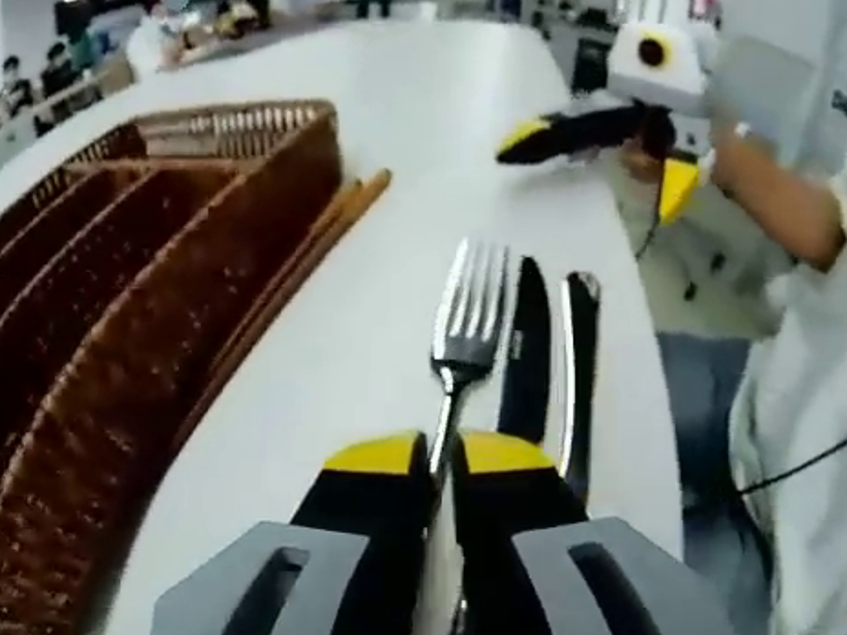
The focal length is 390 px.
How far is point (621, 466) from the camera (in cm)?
11.0
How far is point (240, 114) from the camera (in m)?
0.263
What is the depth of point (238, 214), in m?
0.156
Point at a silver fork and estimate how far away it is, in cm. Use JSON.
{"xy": [466, 334], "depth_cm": 15.6}
